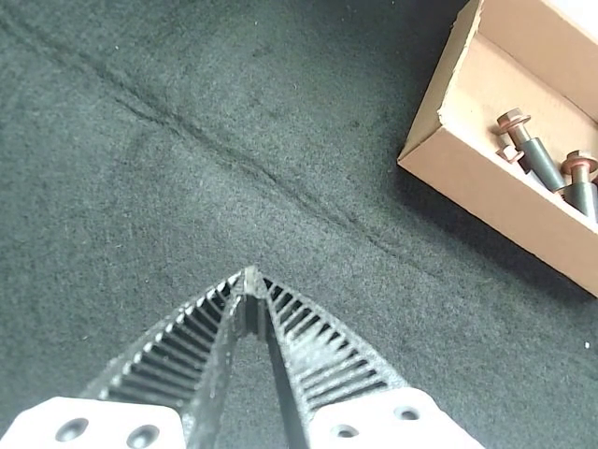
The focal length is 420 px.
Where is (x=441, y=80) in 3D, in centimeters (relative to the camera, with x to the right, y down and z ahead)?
(7.5, -7.5, 22.2)

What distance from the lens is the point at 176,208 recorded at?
0.168m

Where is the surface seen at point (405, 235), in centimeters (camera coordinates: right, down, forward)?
(5.1, 0.5, 20.5)

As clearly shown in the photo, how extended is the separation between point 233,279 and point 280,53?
0.469 ft

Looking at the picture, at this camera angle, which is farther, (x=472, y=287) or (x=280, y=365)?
(x=472, y=287)

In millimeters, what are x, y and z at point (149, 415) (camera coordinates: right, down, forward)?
(-25, 32, 71)

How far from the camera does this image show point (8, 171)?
0.151 meters

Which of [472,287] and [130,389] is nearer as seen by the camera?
[130,389]

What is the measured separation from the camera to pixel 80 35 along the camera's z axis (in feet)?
0.592

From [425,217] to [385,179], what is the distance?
0.028 meters

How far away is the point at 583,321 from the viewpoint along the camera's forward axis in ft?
0.749

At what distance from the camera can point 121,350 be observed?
0.472 feet

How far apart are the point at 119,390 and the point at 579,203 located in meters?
0.263

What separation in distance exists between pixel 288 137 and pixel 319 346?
0.413ft

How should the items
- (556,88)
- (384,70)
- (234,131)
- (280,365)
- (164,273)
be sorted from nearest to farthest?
(280,365)
(164,273)
(234,131)
(384,70)
(556,88)

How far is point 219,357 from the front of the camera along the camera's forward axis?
9.3 centimetres

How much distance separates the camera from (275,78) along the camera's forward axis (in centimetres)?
21.0

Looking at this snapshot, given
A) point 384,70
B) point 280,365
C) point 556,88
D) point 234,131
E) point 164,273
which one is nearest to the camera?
point 280,365

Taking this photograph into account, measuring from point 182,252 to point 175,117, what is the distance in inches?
2.38

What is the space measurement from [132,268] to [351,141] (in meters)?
0.120

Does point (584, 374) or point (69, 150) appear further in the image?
point (584, 374)

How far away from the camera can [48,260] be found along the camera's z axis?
0.478 feet

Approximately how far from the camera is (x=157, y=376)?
8.3 centimetres
